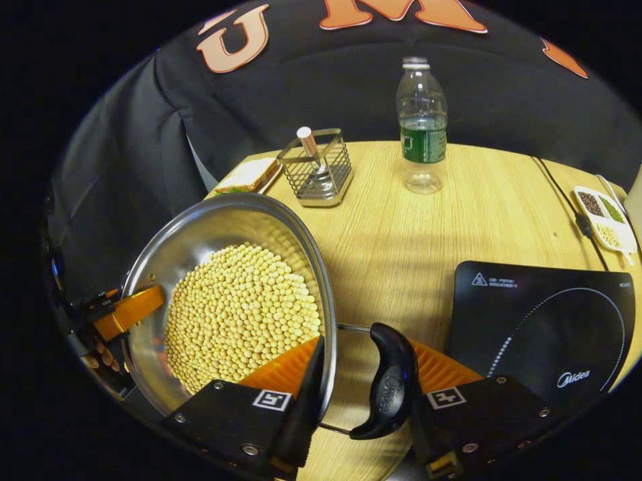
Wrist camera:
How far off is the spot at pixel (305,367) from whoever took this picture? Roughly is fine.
10 cm.
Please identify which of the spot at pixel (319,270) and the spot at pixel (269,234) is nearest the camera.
The spot at pixel (319,270).
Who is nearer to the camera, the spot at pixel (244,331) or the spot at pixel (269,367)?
The spot at pixel (269,367).
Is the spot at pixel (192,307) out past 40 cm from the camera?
No.
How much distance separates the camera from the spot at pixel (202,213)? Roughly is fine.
19 cm.
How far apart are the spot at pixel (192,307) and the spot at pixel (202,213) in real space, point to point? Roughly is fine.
11 cm.
